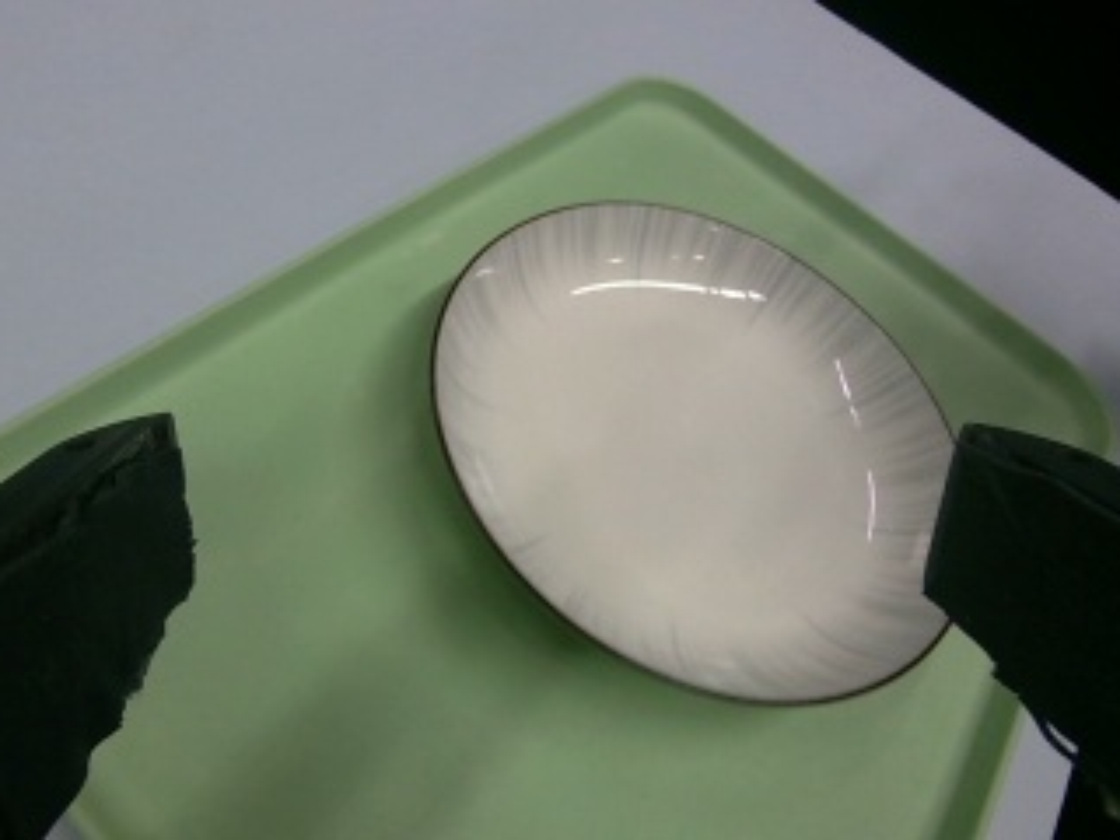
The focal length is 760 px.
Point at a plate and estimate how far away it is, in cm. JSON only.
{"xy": [694, 428], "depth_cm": 26.8}
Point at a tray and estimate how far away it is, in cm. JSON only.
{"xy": [379, 701], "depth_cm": 19.9}
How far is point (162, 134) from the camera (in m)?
0.29
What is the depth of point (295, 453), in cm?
23.0
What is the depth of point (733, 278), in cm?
29.4
